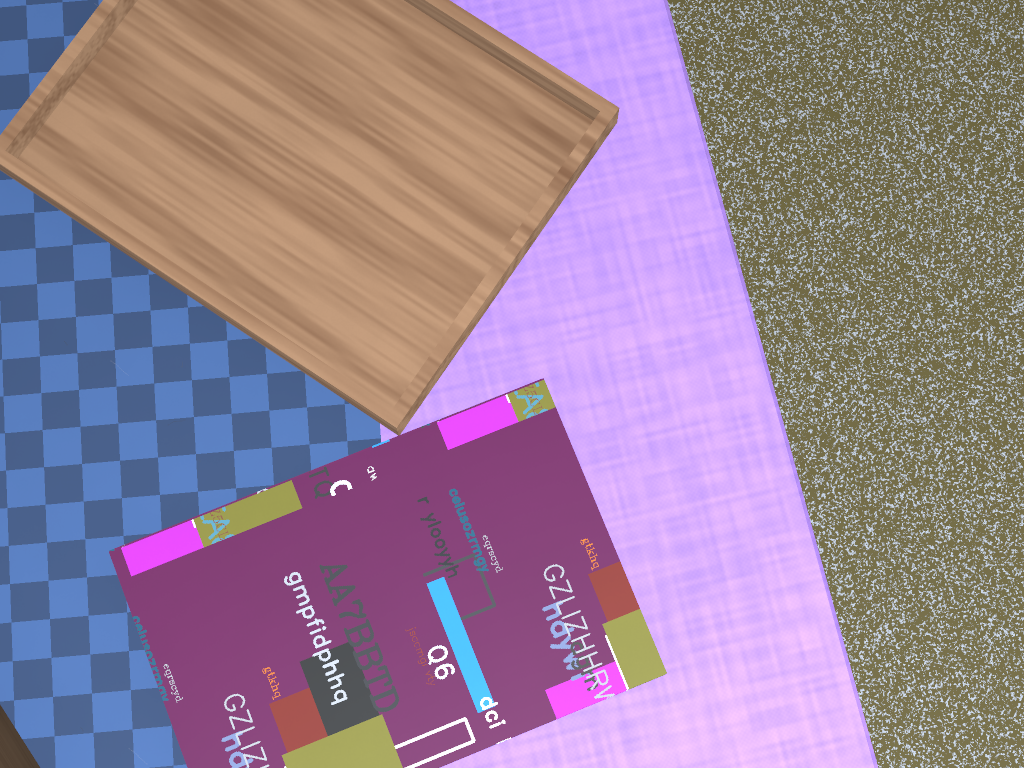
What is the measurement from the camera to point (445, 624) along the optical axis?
829mm

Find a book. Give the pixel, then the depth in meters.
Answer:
[392, 601], 0.831 meters

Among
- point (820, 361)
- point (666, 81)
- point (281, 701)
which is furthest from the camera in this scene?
point (820, 361)

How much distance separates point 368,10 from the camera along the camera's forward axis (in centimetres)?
89.3

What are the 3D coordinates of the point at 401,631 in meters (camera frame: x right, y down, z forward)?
(-0.047, 0.105, 0.829)

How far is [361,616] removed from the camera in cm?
83.0

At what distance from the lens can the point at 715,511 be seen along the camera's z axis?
849 millimetres

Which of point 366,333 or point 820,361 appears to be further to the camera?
point 820,361

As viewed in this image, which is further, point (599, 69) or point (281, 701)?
point (599, 69)

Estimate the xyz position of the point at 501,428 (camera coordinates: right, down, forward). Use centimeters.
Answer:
(-0.5, 1.9, 84.7)

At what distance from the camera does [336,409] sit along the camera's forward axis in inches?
33.76

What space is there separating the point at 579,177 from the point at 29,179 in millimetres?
243

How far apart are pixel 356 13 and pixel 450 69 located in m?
0.051

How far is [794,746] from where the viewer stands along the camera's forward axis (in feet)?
2.716

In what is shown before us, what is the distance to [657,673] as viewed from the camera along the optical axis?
82.5 cm

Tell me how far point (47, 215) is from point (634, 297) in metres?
0.265

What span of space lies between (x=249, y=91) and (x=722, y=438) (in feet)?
0.865

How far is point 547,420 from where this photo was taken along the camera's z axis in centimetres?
84.7
